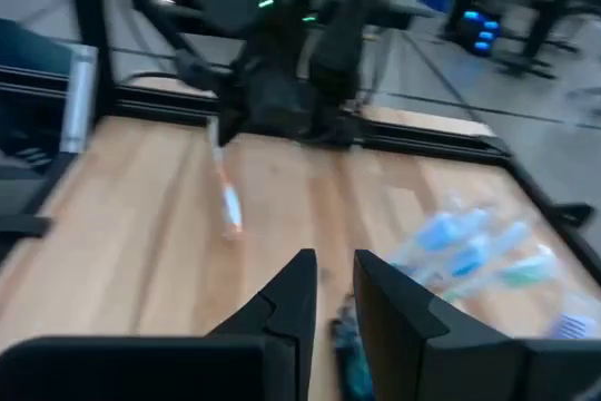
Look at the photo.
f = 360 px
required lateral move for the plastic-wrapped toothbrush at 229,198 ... Left.
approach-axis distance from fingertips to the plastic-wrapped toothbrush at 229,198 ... 0.357 m.
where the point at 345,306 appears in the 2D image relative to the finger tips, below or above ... Below.
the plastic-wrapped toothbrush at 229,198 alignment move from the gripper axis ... Left by 0.105 m, down by 0.111 m.
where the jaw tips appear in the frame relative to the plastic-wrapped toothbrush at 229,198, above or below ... Below.
